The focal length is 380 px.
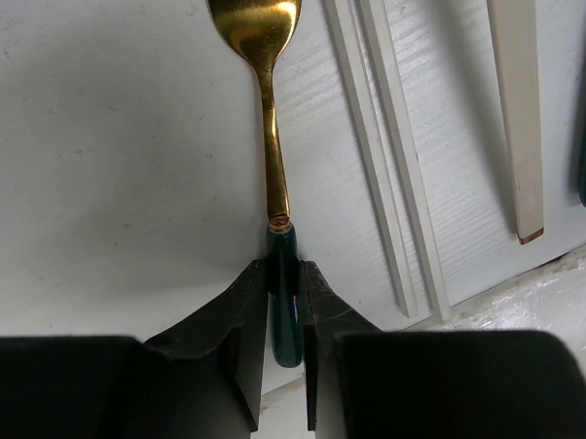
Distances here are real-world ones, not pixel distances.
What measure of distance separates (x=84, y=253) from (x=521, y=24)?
146mm

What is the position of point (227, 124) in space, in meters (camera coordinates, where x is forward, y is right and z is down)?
(0.114, -0.019, -0.028)

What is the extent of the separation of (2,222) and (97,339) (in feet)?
0.363

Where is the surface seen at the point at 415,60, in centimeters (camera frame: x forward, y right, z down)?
(11.4, 3.7, -4.7)

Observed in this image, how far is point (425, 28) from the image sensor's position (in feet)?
0.357

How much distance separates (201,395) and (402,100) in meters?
0.103

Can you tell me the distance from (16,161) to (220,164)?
0.057 metres

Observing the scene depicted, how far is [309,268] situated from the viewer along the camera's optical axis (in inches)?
5.10

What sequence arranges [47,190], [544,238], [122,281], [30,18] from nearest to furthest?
[30,18], [47,190], [122,281], [544,238]

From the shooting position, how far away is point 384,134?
12.6 cm

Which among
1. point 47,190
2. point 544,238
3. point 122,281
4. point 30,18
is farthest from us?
point 544,238

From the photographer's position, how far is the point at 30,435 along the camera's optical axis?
0.095 feet

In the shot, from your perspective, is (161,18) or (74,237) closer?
(161,18)

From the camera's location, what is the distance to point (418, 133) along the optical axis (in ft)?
0.422

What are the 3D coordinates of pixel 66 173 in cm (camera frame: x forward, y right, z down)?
(11.3, -6.7, -1.4)

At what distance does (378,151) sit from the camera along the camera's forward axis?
129 mm

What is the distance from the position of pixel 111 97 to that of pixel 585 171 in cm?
17.0

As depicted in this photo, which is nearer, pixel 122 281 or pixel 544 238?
pixel 122 281

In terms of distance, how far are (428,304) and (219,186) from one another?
11.9cm

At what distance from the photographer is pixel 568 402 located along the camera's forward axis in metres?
0.030

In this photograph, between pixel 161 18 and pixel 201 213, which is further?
pixel 201 213

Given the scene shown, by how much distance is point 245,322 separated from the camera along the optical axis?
0.086m

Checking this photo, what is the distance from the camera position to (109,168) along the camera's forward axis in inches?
4.50
